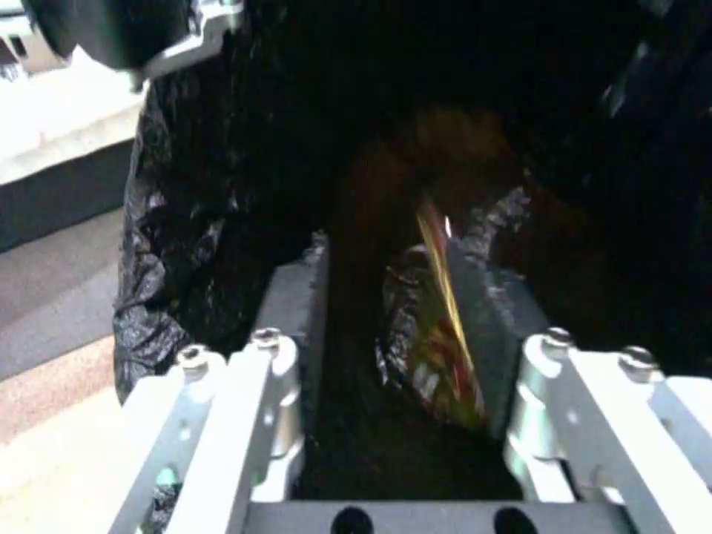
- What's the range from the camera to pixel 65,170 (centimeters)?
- 45.8 cm.
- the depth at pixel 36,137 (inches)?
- 16.0 in.
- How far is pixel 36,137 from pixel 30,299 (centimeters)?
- 23.9 cm.
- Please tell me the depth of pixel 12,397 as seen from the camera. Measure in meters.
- 0.564 m.
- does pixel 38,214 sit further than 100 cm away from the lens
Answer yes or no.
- No.
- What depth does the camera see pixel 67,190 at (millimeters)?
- 472 mm.
